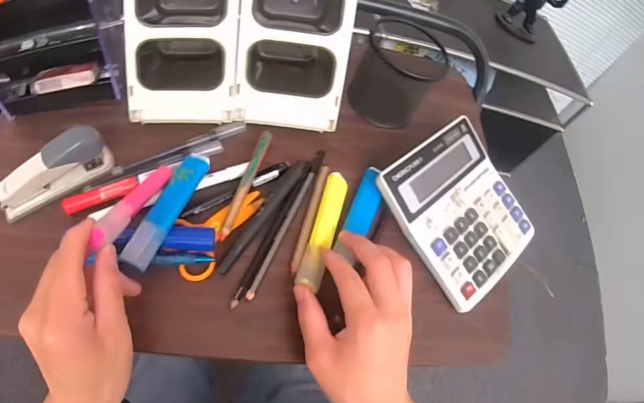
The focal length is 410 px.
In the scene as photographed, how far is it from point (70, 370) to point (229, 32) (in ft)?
1.029

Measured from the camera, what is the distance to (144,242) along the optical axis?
0.999 feet

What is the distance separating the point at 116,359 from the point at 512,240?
1.356 feet

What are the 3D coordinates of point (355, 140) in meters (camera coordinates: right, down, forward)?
(0.038, -0.066, 0.445)

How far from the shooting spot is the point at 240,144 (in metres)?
0.403

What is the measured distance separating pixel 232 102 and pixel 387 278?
0.726 feet

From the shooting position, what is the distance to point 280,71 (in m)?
0.469

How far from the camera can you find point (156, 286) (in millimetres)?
330

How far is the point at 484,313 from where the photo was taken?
0.430 metres

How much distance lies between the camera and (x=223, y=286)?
34.3 cm

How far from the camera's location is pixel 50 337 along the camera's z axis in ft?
0.636

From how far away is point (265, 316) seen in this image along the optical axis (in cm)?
34.2

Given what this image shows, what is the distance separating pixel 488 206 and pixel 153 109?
1.207 feet

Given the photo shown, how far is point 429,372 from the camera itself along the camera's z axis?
109.1cm

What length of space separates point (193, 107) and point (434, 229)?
266 millimetres

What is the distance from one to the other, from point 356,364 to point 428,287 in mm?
148

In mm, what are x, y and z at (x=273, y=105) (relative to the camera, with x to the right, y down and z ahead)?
(-45, -97, 402)

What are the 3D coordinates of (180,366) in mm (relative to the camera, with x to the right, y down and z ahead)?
(-190, 225, 502)
